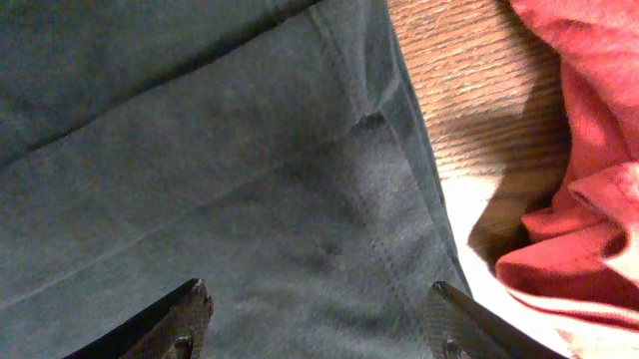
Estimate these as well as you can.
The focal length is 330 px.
**Question:** If this photo were cropped to just its right half, would most of the dark charcoal trousers at (216, 153) survive the crop?
[A] no
[B] yes
**Answer:** A

**Question:** Would it be wrong to say the part of the red garment at (571, 274) is in the right half of the picture?
[A] yes
[B] no
**Answer:** B

